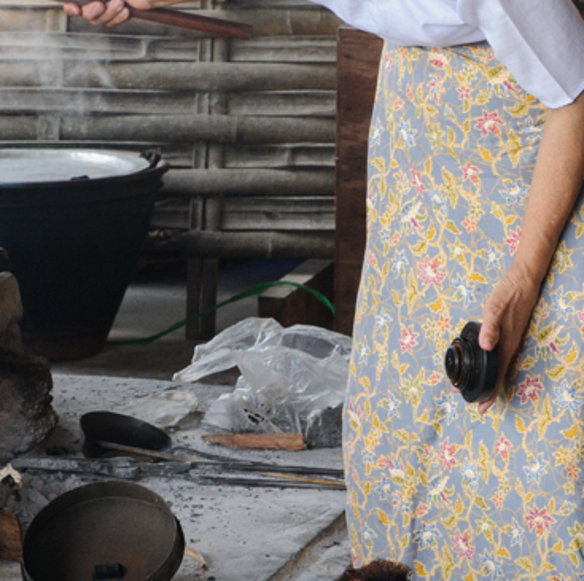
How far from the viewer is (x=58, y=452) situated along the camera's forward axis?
429cm

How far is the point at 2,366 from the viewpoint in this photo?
4280 millimetres

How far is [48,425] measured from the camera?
4.32 m

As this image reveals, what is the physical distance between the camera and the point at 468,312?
3.15m

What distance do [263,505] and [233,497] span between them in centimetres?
8

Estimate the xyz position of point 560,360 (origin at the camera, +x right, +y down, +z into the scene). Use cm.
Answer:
(46, 12, 309)

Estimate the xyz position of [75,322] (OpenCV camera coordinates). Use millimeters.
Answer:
(-749, 110, 6164)

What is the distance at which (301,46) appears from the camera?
7.07 m

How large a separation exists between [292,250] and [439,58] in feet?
12.9

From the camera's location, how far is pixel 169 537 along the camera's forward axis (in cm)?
348

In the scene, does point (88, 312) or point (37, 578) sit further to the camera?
point (88, 312)

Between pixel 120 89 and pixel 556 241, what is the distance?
435 centimetres

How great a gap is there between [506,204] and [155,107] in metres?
4.22

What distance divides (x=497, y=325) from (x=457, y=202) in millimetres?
253

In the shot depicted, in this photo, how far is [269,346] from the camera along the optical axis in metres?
4.87

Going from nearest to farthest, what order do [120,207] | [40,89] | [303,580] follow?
[303,580], [120,207], [40,89]

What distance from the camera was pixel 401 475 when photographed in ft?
10.8

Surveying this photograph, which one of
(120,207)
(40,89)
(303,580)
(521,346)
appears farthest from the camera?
(40,89)

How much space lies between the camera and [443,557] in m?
3.26

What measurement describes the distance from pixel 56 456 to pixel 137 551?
0.80 metres

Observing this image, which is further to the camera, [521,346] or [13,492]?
[13,492]

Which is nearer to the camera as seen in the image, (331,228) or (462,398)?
(462,398)

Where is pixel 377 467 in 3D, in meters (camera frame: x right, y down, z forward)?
(0.16, 0.33, 3.32)
